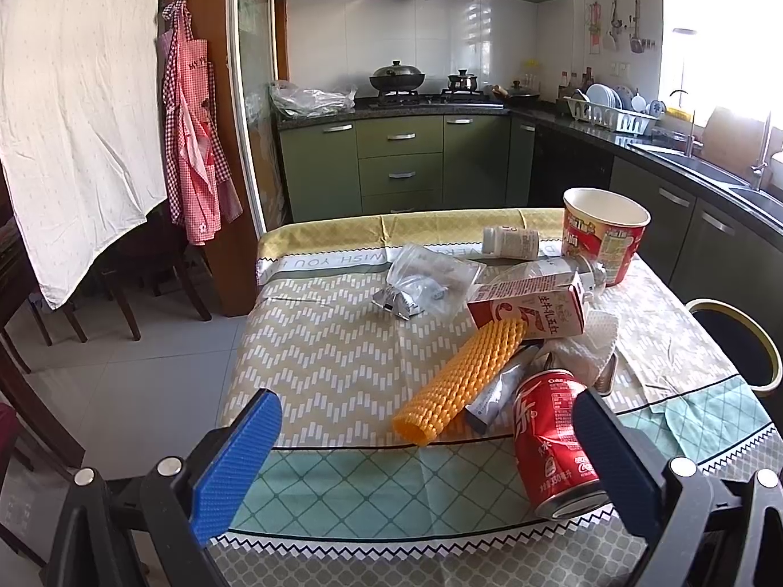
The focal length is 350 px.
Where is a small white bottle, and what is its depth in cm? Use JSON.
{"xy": [503, 241], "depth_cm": 49.3}
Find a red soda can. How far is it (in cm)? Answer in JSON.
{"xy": [561, 482], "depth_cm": 18.9}
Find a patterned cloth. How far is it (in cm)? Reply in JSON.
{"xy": [198, 179], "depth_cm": 103.1}
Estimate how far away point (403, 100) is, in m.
1.805
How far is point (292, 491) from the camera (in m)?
0.235
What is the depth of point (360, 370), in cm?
34.6
